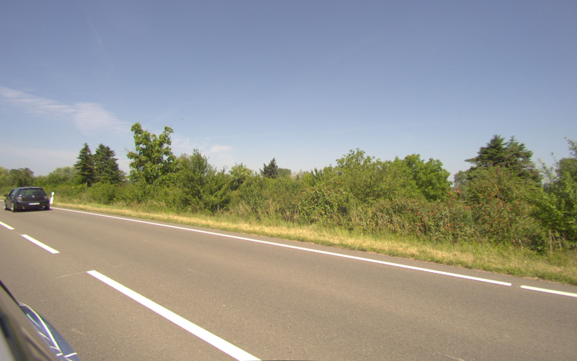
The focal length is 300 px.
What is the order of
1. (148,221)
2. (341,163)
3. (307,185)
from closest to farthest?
(148,221)
(307,185)
(341,163)

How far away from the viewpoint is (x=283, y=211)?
39.6 feet

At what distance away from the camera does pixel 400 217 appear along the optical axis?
9198 mm

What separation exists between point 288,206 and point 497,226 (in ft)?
22.6

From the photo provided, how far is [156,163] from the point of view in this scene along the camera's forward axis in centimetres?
2240

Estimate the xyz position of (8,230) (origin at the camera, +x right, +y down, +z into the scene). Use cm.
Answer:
(-946, 171, 1029)

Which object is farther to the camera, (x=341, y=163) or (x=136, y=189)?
(x=341, y=163)

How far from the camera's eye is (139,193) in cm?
2087

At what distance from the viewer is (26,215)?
610 inches

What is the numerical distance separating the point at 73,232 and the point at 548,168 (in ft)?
43.8

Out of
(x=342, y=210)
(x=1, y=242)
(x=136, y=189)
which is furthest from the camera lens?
(x=136, y=189)

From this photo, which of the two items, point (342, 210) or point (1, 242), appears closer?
point (1, 242)

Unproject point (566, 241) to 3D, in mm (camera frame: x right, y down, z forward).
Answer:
(5897, 1265, 6265)

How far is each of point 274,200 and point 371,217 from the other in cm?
427

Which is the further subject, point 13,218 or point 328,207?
point 13,218

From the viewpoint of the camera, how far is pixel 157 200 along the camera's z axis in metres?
17.5

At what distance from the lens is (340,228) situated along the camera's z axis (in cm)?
1024

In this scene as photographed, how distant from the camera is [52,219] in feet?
45.1

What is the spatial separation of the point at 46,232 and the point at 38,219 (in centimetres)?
589

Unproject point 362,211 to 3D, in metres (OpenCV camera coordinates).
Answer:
(2.61, 1.02, 9.95)

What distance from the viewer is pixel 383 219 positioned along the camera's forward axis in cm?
981

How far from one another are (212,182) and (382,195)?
804 centimetres

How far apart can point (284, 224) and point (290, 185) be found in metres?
3.99
